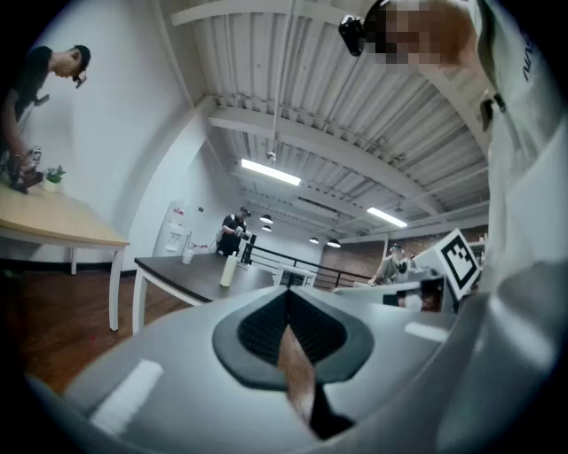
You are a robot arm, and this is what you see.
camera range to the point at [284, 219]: 5.110 m
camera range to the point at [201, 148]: 2.046 m
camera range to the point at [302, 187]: 3.490 m
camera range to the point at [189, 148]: 1.537 m
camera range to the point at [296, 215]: 4.637 m
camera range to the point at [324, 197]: 3.531 m
